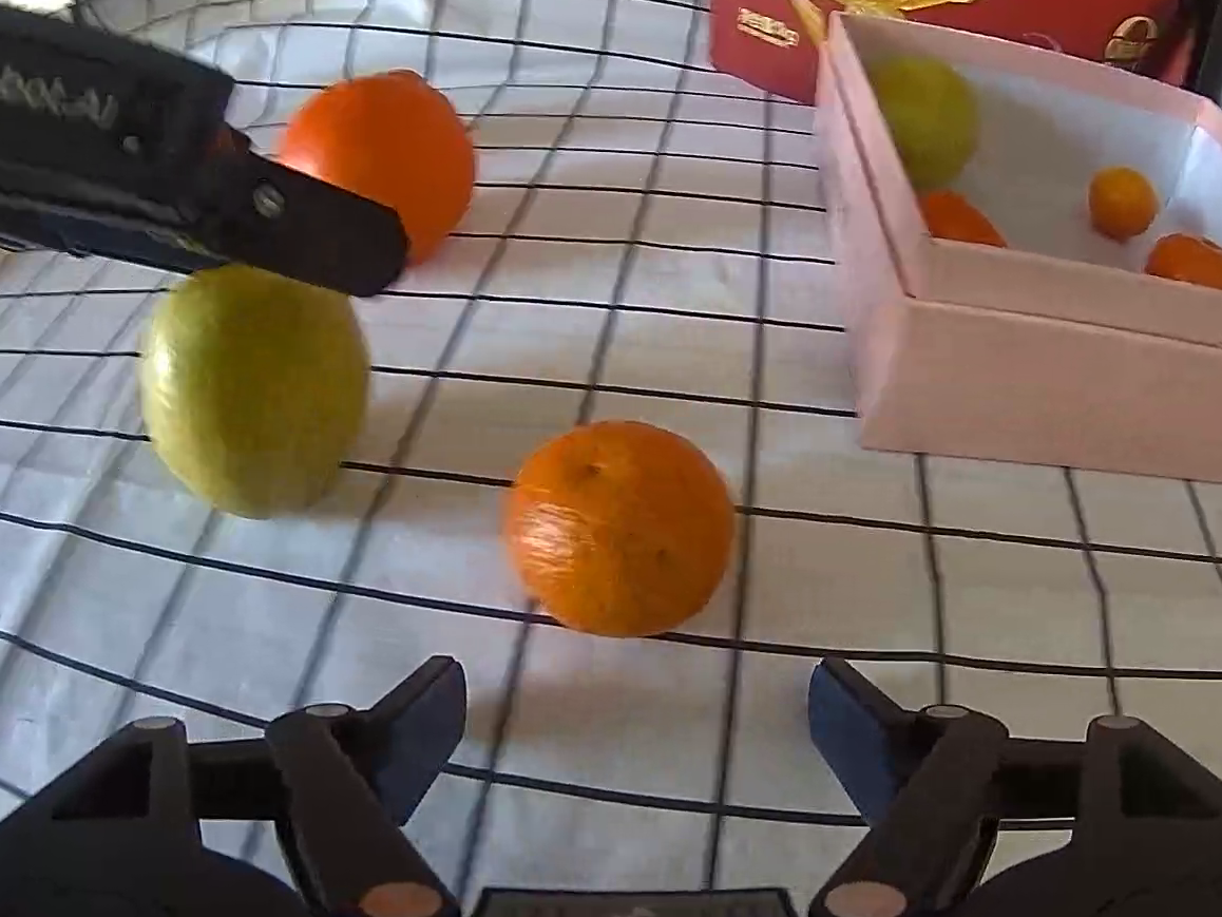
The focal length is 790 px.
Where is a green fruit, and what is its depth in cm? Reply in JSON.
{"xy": [927, 101], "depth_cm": 26.6}
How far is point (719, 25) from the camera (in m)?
0.374
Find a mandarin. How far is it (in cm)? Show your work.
Location: (622, 520)
Edge pixels: (504, 523), (733, 534)
Span in the image = √((733 − 504)² + (534 − 523)²) = 229 px
Actual span ≈ 4.5 cm
Depth = focal length × actual span ÷ span in the image = 790 × 4.5 ÷ 229 = 15.5 cm
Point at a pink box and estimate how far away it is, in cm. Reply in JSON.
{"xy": [1037, 348], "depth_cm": 17.5}
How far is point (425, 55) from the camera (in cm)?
37.6
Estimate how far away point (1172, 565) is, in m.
0.182
